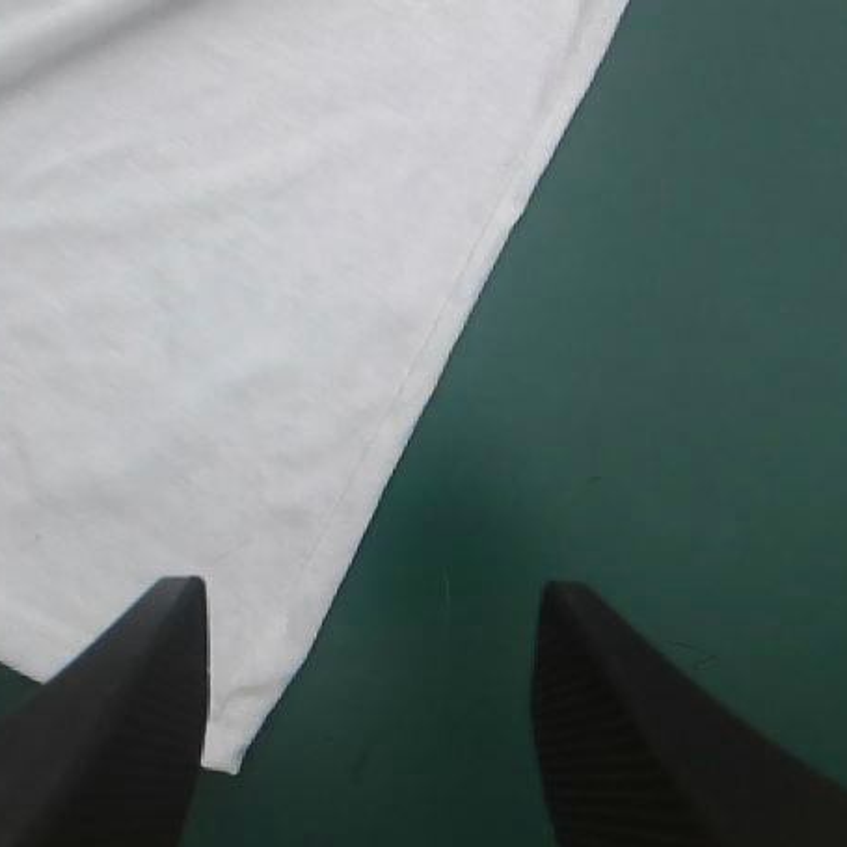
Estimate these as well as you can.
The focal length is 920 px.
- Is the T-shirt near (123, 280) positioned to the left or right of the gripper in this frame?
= left
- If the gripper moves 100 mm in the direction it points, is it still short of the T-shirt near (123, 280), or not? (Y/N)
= Y
